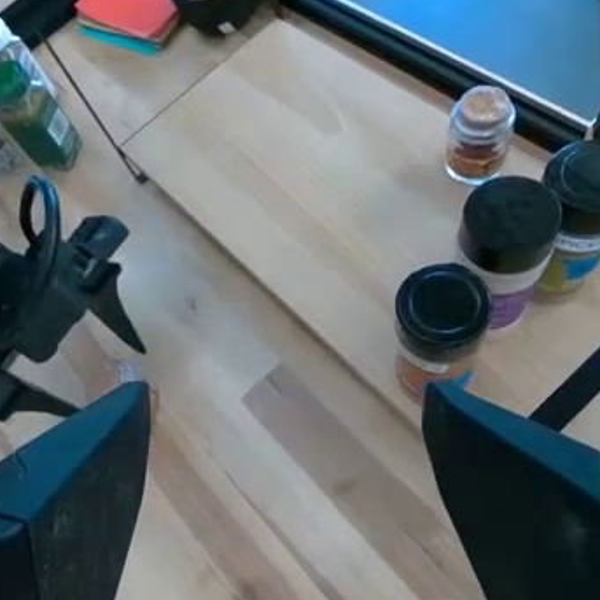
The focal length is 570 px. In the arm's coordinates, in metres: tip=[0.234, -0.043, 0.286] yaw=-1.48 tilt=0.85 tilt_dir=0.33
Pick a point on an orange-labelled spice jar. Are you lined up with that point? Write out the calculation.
Orange-labelled spice jar: at (441, 294)
Spot straight below the gripper: (374, 536)
Offset right in the image ~ 0.049 m
Offset up in the image ~ 0.095 m
Image right, in the arm's axes = (cos(yaw), sin(yaw)) = (cos(-1.48), sin(-1.48)) = (0.091, -0.996)
Image up, in the arm's axes = (-sin(yaw), cos(yaw)) = (0.996, 0.091)
Move = offset right * image right + offset up * image up = 0.049 * (0.091, -0.996) + 0.095 * (0.996, 0.091) = (0.099, -0.040) m
New position = tip + move = (0.234, -0.043) + (0.099, -0.040) = (0.333, -0.083) m
Length of the move = sqrt(0.099**2 + (-0.040)**2) = 0.107 m
Lined up (within 0.02 m)? 0.107 >= 0.02, so no
